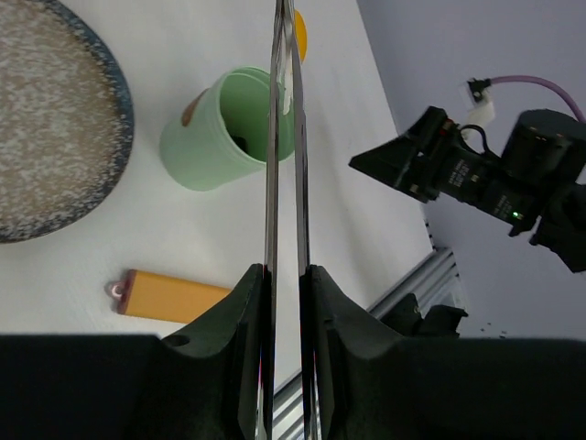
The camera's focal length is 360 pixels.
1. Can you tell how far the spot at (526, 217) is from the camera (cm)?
37.3
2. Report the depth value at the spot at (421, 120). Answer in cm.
39.6
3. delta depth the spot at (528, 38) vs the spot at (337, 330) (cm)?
56.7
